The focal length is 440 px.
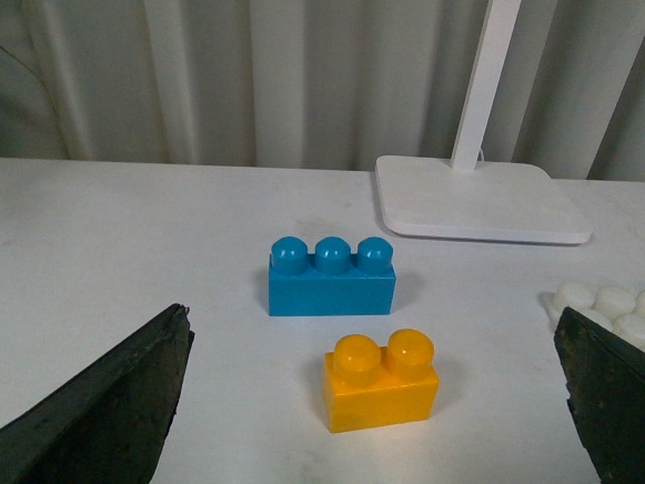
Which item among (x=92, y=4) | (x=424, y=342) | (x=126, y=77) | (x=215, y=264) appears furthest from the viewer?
(x=126, y=77)

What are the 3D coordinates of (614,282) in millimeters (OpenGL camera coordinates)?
(273, -38, -408)

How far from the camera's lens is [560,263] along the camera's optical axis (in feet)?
1.41

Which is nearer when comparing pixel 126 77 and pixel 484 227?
pixel 484 227

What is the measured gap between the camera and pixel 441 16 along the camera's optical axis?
0.53 metres

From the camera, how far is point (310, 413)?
279 mm

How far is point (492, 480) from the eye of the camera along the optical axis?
24.8cm

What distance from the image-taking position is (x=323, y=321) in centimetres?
34.8

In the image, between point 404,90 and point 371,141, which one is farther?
point 371,141

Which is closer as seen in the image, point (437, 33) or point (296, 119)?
point (437, 33)

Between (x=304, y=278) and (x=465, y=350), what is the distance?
5.18 inches

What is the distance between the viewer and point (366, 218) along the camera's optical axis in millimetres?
484

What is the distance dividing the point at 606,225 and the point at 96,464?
0.56m

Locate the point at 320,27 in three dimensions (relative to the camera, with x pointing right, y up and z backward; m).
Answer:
(-0.003, 0.269, -0.551)

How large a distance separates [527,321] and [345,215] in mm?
213

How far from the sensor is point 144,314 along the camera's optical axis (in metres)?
0.35

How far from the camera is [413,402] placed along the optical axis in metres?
0.26

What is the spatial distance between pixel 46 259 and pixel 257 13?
1.190 feet

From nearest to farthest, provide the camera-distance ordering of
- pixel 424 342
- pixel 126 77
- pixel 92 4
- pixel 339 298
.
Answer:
pixel 424 342, pixel 339 298, pixel 92 4, pixel 126 77

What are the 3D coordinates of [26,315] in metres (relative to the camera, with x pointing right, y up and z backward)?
(-0.230, -0.057, -0.344)

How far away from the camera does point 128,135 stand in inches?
25.12

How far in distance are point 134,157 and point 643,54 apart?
2.353 ft

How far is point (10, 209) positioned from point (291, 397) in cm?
38.8
